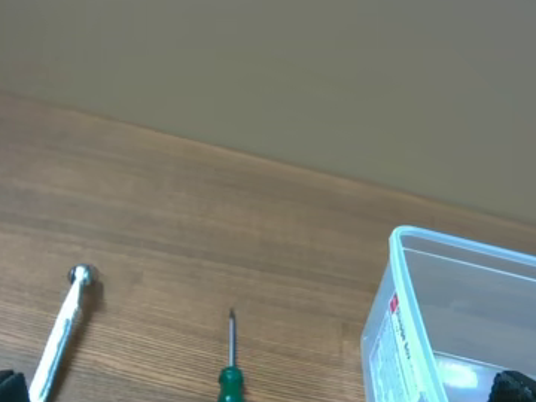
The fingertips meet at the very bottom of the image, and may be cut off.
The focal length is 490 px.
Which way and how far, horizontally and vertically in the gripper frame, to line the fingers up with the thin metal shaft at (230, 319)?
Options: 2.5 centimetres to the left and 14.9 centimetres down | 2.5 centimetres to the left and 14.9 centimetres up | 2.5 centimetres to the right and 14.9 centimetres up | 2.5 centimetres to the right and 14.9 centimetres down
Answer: 2.5 centimetres to the left and 14.9 centimetres down
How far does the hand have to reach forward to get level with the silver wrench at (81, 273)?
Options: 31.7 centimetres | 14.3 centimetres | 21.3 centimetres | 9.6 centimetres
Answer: 21.3 centimetres
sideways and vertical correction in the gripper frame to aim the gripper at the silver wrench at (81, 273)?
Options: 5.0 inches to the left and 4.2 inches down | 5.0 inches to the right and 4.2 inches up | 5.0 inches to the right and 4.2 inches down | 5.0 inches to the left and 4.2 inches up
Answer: 5.0 inches to the left and 4.2 inches down
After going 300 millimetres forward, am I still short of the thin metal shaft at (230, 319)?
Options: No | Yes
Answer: No
